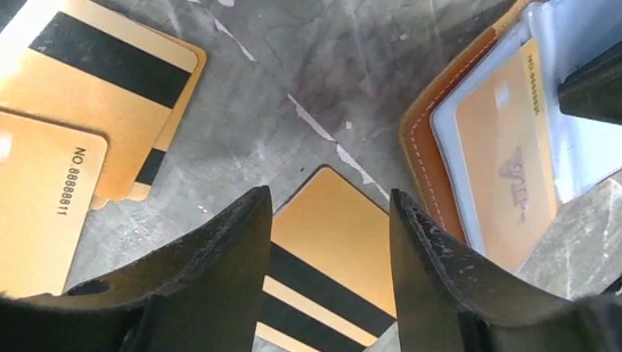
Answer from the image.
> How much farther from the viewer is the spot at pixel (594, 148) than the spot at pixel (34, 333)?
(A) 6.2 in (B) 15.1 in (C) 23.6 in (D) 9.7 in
A
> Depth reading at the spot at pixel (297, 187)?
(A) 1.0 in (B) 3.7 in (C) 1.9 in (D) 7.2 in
D
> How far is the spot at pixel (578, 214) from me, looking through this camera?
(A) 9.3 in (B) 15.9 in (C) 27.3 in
A
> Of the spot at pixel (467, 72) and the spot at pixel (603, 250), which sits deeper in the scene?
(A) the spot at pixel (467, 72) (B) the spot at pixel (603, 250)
B
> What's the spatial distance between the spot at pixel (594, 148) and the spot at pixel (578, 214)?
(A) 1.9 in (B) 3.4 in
A
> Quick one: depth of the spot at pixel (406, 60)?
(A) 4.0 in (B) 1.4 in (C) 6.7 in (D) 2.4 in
C
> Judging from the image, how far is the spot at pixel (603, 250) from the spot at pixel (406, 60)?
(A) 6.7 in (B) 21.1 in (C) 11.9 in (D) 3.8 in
A
